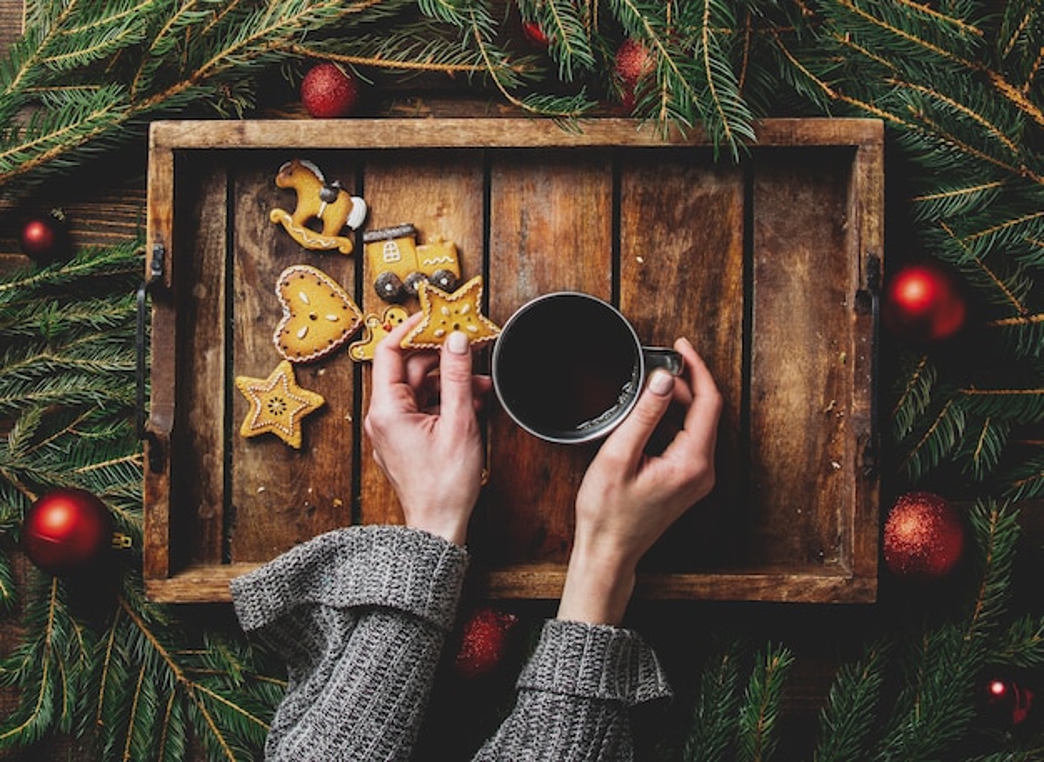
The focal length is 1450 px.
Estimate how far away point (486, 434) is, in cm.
88.6
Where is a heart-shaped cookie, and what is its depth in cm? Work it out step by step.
Location: (312, 314)
Edges: (307, 265), (317, 359)
Size in the image = √((317 − 307)² + (359 − 265)²) = 95 px
True size ≈ 5.7 cm
Depth = focal length × true size / size in the image = 1450 × 5.7 / 95 = 87.0 cm
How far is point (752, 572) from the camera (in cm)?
87.8
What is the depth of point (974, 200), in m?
0.857
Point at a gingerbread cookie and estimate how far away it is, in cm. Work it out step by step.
Location: (451, 315)
Edges: (402, 340), (481, 309)
Size in the image = √((481 − 402)² + (340 − 309)²) = 85 px
True size ≈ 5.0 cm
Depth = focal length × true size / size in the image = 1450 × 5.0 / 85 = 85.3 cm
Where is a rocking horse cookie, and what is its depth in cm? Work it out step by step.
Location: (317, 207)
Edges: (281, 167), (354, 247)
Size in the image = √((354 − 281)² + (247 − 167)²) = 108 px
True size ≈ 6.6 cm
Depth = focal length × true size / size in the image = 1450 × 6.6 / 108 = 88.6 cm
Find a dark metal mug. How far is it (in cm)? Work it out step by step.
Location: (572, 367)
Edges: (492, 370), (681, 362)
Size in the image = √((681 − 492)² + (370 − 362)²) = 189 px
True size ≈ 10.9 cm
Depth = focal length × true size / size in the image = 1450 × 10.9 / 189 = 83.6 cm
